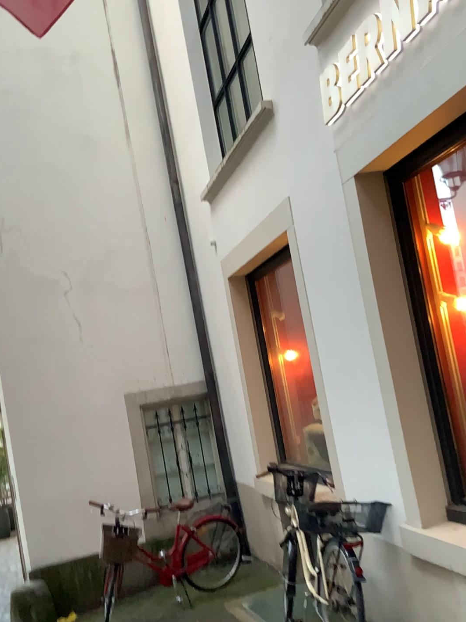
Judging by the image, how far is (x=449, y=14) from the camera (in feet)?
9.23

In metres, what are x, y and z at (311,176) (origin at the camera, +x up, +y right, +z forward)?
(0.84, 0.49, 4.38)

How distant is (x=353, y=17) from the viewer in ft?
11.7

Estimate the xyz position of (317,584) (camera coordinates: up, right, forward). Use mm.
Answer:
(-1730, 536, 4411)

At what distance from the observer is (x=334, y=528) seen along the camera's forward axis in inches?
153

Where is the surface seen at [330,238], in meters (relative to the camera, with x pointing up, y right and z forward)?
(0.44, 0.59, 4.24)

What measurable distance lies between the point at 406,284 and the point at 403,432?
80 cm

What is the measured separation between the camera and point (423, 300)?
377cm

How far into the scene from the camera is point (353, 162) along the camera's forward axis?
12.2ft

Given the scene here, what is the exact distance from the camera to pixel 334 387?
14.8 feet

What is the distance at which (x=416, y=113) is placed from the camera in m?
3.13

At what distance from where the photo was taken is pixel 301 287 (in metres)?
4.86

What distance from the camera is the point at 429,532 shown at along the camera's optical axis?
138 inches

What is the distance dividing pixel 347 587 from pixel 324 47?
3091 mm
